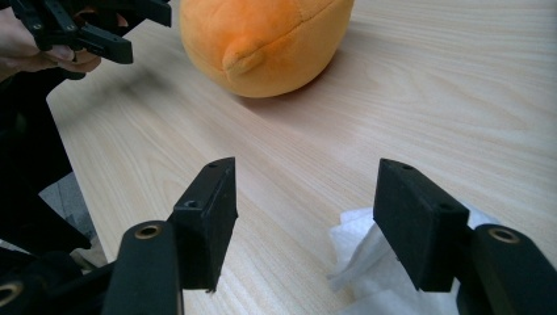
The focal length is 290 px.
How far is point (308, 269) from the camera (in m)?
0.154
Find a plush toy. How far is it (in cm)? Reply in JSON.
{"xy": [262, 42], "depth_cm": 18.1}
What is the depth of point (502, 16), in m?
0.212
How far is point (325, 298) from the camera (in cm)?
14.2
